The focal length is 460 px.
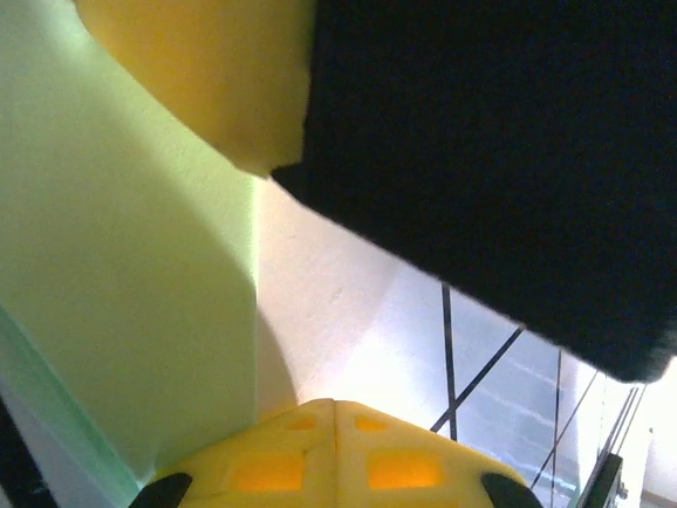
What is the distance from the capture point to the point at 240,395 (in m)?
0.080

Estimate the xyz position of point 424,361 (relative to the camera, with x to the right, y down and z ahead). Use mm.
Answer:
(23, 29, 127)

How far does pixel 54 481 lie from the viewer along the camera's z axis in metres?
0.058

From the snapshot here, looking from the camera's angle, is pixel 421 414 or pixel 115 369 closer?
pixel 115 369

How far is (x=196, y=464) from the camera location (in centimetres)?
6.7

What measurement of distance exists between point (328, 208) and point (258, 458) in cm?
5.2

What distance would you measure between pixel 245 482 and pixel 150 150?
5.1cm

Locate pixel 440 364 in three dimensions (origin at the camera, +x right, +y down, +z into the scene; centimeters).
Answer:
(2.9, 3.2, 13.4)

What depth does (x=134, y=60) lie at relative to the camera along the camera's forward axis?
0.144 feet

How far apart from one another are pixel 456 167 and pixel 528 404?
0.201 m

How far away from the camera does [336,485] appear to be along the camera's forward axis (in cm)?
6.2

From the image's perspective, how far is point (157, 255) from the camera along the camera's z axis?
0.211 feet

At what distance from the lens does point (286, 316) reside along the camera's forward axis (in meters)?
0.085

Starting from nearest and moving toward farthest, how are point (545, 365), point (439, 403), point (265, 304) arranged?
point (265, 304), point (439, 403), point (545, 365)

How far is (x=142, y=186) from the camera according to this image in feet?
0.200

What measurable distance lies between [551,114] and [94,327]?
57 mm

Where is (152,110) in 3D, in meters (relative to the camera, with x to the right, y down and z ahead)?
(-0.025, -0.019, 0.060)

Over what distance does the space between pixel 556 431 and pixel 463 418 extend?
0.419 ft

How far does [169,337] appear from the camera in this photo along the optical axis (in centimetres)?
6.8

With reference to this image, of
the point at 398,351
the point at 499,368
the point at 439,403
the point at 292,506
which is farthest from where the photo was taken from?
the point at 499,368

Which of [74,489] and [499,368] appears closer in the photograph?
[74,489]

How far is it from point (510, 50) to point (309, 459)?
2.40 inches

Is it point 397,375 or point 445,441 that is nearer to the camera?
point 445,441
